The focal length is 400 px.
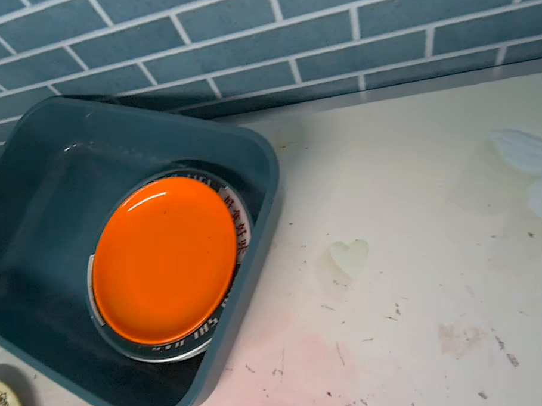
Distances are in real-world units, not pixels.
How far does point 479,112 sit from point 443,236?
0.380 ft

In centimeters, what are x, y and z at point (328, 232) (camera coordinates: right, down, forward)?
(5.1, 2.7, 38.3)

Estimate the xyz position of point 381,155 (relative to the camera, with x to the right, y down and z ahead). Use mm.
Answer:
(102, -41, 401)

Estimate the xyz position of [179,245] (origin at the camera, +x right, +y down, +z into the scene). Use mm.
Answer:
(-91, 40, 384)

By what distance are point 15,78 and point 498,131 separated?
0.50 m

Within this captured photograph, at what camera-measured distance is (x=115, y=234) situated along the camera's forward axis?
1.299 feet

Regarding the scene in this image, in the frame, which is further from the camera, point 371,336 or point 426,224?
point 426,224

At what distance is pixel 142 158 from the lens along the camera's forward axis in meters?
0.47

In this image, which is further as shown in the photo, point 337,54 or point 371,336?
point 337,54

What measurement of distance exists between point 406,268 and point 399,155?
102mm

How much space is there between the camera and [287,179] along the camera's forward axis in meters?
0.42

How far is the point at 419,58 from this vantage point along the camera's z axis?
41.8cm

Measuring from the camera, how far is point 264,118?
457 mm

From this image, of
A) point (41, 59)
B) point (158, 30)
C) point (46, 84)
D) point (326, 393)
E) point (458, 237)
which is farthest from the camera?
point (46, 84)

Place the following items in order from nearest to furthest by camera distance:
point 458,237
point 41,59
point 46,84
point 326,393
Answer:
point 326,393
point 458,237
point 41,59
point 46,84

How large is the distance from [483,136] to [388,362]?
20.3 centimetres

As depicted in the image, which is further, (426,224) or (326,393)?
(426,224)

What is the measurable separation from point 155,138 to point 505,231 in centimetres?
33.2

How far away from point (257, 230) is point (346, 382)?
0.14 m

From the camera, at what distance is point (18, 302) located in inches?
17.03

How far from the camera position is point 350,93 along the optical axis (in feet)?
1.50

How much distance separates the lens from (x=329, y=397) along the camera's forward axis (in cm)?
32.6

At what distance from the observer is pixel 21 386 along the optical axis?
1.315 ft
